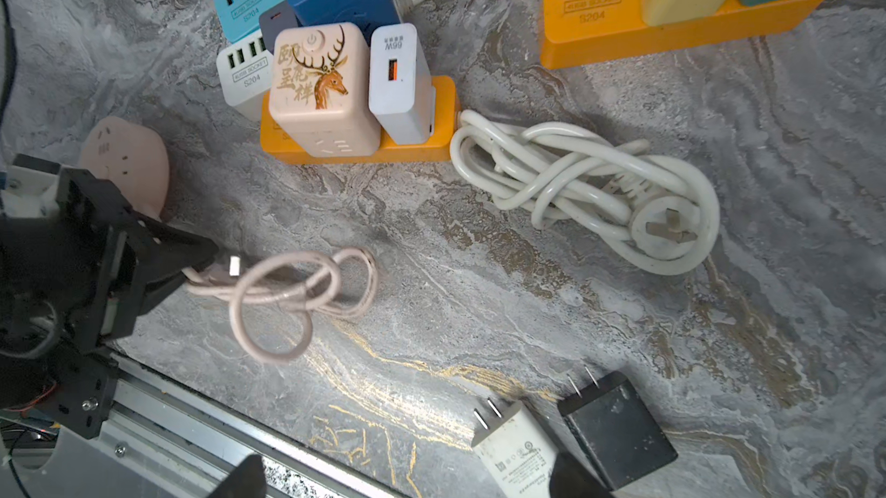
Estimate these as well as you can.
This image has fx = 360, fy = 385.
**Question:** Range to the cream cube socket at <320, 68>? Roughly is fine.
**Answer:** Around 9 in

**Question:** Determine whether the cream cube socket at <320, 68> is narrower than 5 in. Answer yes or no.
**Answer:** Yes

